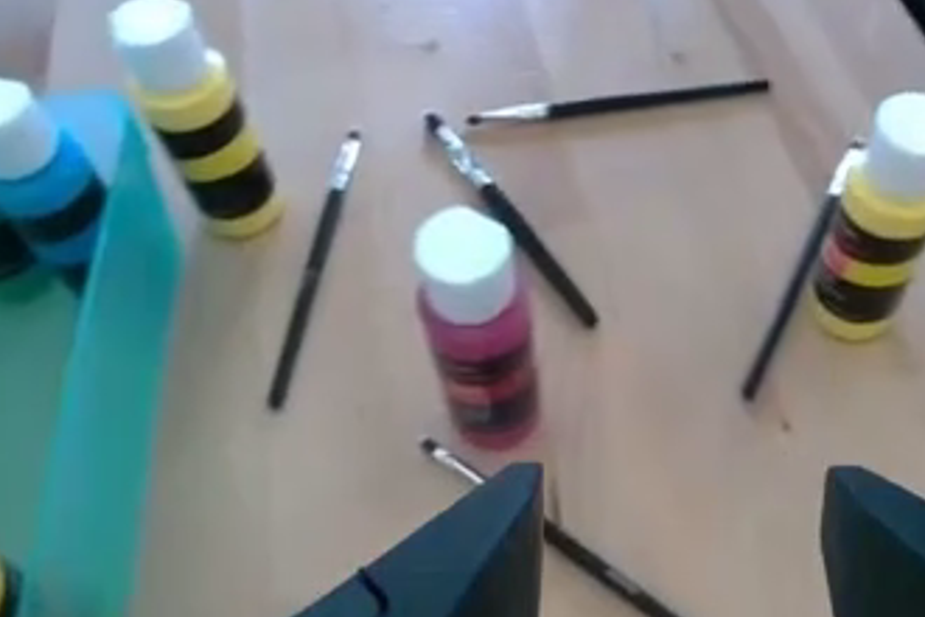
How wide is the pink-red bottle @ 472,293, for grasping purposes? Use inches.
1.2 inches

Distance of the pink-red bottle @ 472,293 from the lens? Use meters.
0.250 meters

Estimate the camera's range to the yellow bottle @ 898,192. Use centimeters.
28.7 centimeters

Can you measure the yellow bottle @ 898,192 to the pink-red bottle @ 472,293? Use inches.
5.5 inches

